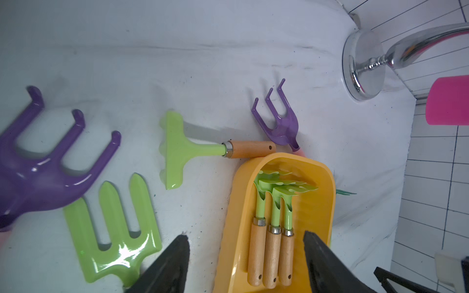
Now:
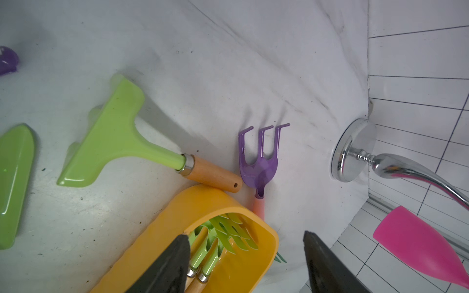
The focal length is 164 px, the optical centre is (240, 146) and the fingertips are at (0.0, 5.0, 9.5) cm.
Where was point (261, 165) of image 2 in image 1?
[283, 124]
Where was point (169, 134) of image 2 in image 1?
[206, 137]
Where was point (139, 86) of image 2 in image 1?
[176, 112]
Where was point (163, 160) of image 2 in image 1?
[212, 152]
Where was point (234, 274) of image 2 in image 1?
[310, 220]
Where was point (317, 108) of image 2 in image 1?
[303, 53]
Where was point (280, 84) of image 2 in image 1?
[261, 56]
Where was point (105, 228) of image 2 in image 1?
[203, 220]
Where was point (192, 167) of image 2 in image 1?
[232, 148]
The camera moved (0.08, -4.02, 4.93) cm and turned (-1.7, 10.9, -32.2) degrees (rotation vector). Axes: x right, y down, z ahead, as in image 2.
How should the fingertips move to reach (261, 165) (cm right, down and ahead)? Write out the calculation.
Same point in image 1: (283, 124)
Lens distortion: small, but non-square pixels can throw off triangulation
Depth by eye ≈ 24.9 cm
Right of the camera ≈ 3.3 cm
Down from the camera ≈ 2.7 cm
Offset = (right, down, depth) − fingertips = (3.3, 2.7, 24.9) − (0.0, 5.0, 9.5) = (3.3, -2.3, 15.4) cm
Between the fingers? no
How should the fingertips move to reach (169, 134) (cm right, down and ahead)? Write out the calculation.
Same point in image 1: (206, 137)
Lens distortion: small
Corrected for the turn = (206, 137) rotated by (1.7, -10.9, 32.2) degrees = (186, 105)
Disparity in y = 105 − 134 = -29 px
Pixels from centre = 105 − 146 = -41 px
Depth = (focal length × move down − pixels from centre × move ahead) / disparity = (164 × (-4.02) − (-41) × 4.93) / (-29) = (-659.28 − (-202.13)) / (-29) = -457.15 / (-29) = 15.8 cm
Right of the camera = (x − centre x) × depth / focal length = (169 − 240) × 15.8 / 164 = -6.8 cm
Down from the camera = (y − centre y) × depth / focal length = (134 − 146) × 15.8 / 164 = -1.2 cm
Offset = (right, down, depth) − fingertips = (-6.8, -1.2, 15.8) − (0.0, 5.0, 9.5) = (-6.8, -6.2, 6.3) cm
Between the fingers? no
